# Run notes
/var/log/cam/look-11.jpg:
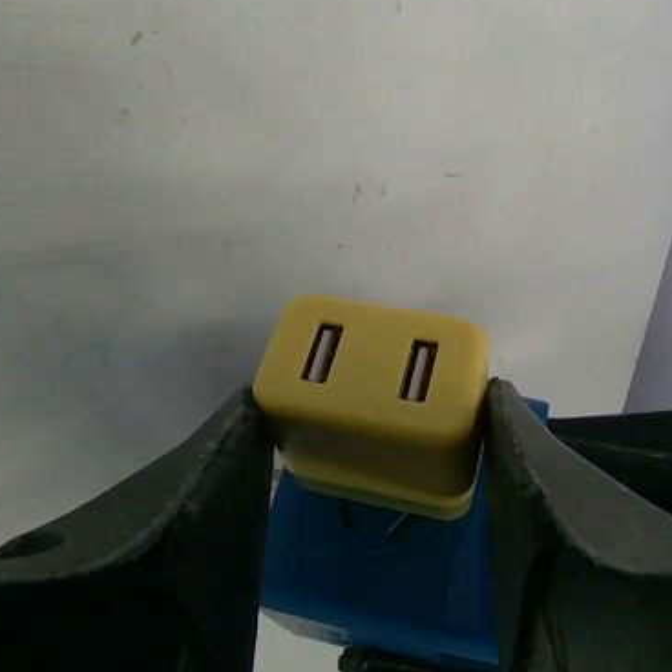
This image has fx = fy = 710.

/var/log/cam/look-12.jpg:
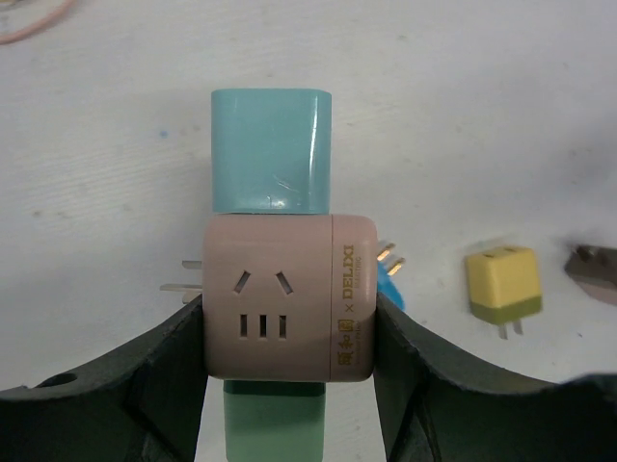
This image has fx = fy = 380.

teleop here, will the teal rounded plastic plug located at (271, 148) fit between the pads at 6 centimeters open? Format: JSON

{"estimate": true}

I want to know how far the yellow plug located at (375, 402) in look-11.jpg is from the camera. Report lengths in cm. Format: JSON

{"estimate_cm": 12.4}

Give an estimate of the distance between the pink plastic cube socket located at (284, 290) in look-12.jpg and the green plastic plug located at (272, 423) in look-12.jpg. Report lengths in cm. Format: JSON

{"estimate_cm": 6.1}

